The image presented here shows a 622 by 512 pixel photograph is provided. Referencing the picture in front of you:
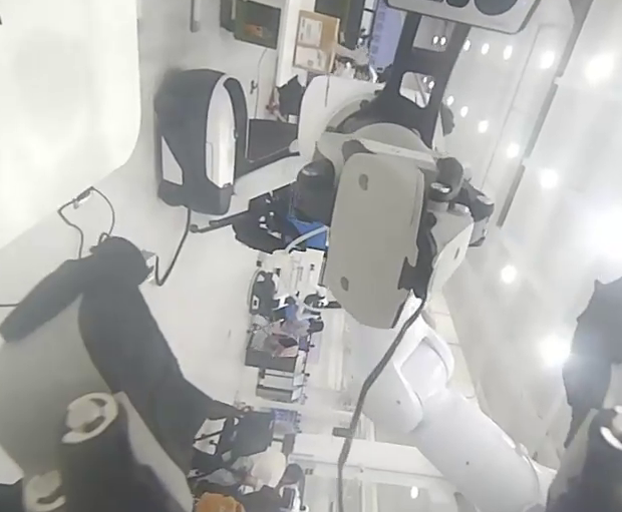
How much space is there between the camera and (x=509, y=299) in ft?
18.003

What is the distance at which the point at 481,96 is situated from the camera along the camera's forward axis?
6251mm

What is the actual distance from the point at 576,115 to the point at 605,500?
6.058m

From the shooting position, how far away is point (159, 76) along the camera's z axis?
2.258m

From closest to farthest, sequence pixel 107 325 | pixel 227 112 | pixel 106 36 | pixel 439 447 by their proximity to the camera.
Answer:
pixel 107 325 < pixel 106 36 < pixel 439 447 < pixel 227 112

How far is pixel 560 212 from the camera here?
16.299 ft

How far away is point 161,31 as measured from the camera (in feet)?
7.174

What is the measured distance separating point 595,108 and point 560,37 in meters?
1.246

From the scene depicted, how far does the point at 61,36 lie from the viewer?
1.228 feet

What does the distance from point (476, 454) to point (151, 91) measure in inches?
85.42

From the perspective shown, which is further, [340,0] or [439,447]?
[340,0]

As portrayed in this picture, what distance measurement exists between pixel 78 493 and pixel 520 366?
593.8cm

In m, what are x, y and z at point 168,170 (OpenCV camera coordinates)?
(-0.698, -0.430, 2.462)

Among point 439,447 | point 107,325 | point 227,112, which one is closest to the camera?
point 107,325

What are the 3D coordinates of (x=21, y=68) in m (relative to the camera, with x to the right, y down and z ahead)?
(-0.187, -0.124, 0.339)

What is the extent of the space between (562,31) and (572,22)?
141 mm

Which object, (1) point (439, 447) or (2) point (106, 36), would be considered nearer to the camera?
(2) point (106, 36)

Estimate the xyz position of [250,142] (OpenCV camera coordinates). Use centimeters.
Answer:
(-32.6, -67.0, 279.1)

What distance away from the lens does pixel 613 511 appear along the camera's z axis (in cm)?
6.3

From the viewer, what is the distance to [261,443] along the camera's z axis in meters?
3.875

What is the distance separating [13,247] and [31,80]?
134.5 cm

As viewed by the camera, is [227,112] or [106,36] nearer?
[106,36]

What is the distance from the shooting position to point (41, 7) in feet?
1.135
